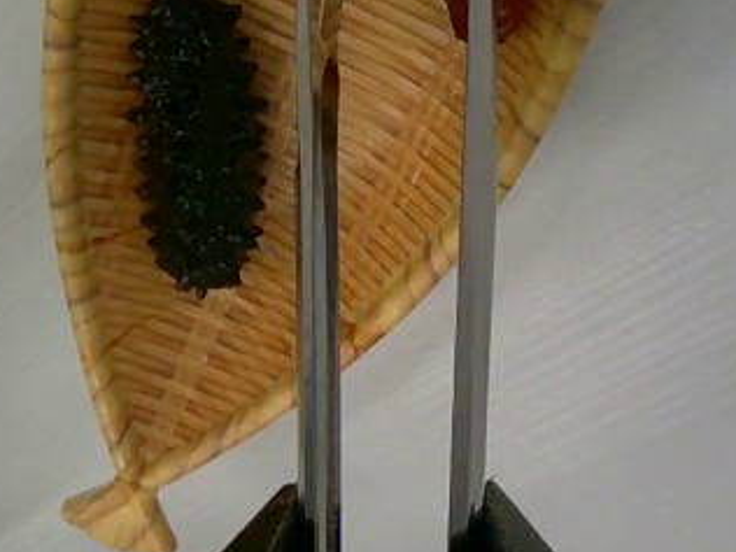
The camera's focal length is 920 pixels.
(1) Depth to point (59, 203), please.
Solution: About 8.6 inches from the camera.
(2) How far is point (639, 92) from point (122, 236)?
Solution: That's roughly 5.1 inches.
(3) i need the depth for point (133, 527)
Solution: It's roughly 9.5 inches from the lens.
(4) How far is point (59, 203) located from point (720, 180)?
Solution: Roughly 6.3 inches in a straight line.
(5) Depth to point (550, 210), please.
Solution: Close to 9.3 inches.
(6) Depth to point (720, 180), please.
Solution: 8.9 inches.
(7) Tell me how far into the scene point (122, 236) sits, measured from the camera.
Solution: Point (122, 236) sits about 9.1 inches away.
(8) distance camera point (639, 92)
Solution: Estimated at 8.6 inches.
